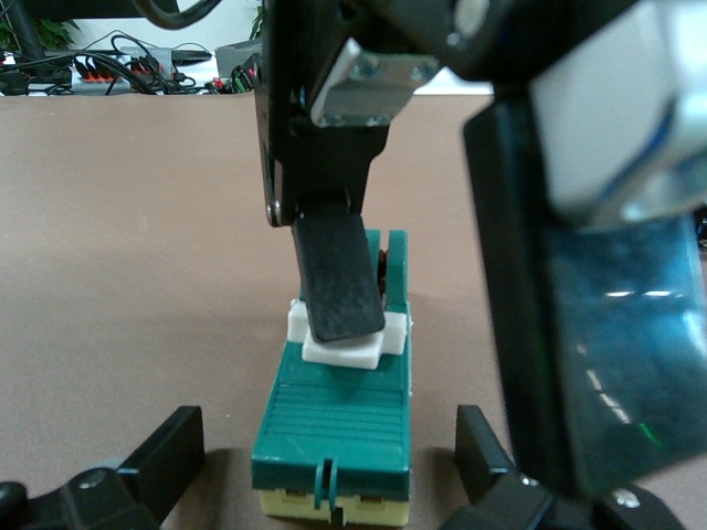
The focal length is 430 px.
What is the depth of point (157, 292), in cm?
22.7
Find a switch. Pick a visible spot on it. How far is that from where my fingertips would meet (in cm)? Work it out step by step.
Where the fingertips would meet: pixel (330, 431), depth ≈ 16.4 cm
Switch: pixel (337, 424), depth ≈ 12.1 cm
Ahead = object depth - fingertip depth = 12.1 - 16.4 = -4.3 cm
Right of the fingertips ≈ 0.5 cm
Down from the fingertips ≈ -1.8 cm
Distance = √(ahead² + right² + down²) = √((-4.3)² + 0.5² + (-1.8)²) = 4.7 cm
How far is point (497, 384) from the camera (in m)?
0.173
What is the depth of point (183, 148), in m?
0.434
